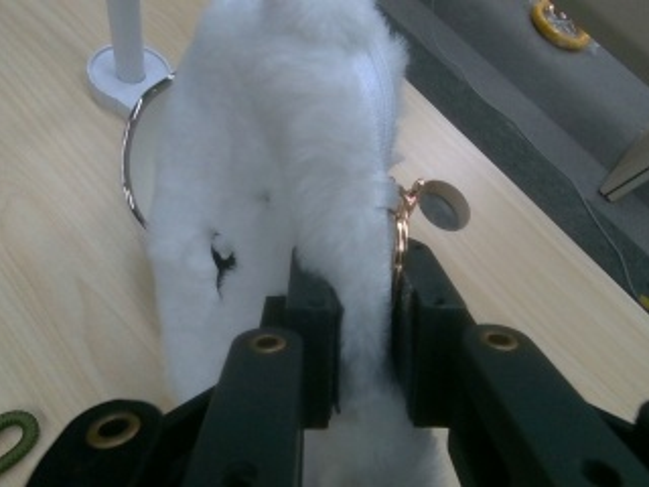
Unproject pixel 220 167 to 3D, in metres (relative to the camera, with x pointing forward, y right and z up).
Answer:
(0.132, -0.031, 0.023)

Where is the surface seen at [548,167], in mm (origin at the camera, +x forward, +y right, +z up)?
(1451, 732, 249)

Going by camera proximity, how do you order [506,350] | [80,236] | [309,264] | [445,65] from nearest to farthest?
[506,350] < [309,264] < [80,236] < [445,65]

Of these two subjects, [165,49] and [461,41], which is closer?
[165,49]

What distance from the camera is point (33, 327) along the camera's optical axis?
0.24 meters

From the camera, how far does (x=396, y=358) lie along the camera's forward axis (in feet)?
0.29

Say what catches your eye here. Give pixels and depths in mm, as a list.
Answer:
- white fluffy plush pouch (282, 153): 98 mm

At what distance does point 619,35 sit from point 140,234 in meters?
1.41

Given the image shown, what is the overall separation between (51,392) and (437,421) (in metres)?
0.23

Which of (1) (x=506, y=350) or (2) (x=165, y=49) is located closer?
(1) (x=506, y=350)

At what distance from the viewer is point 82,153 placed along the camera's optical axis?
0.29 metres

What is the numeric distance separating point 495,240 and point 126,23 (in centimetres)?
32.2

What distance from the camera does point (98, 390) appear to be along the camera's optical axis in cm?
23.6

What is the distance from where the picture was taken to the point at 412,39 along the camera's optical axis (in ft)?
5.00

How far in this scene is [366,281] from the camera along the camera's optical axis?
0.09 metres

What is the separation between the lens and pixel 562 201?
139.9 centimetres

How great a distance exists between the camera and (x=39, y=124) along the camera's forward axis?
0.29 m

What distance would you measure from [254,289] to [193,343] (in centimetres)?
4.1
